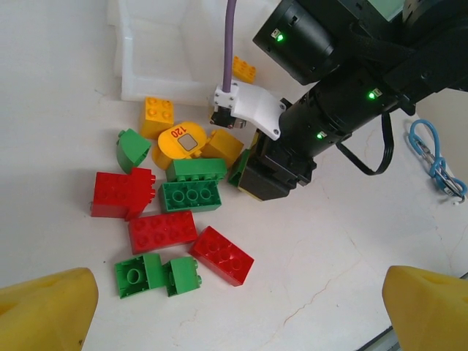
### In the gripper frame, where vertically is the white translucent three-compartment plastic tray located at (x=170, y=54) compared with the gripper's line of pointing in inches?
2.0 inches up

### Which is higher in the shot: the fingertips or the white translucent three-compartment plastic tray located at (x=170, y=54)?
the white translucent three-compartment plastic tray located at (x=170, y=54)

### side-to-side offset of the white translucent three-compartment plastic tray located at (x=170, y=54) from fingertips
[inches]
3.9 inches to the left

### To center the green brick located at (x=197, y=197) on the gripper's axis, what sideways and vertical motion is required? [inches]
1.7 inches to the left and 3.4 inches down

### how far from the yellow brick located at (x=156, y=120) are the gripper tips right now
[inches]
10.1 inches

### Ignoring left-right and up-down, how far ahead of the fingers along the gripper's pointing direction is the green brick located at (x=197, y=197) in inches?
8.0 inches

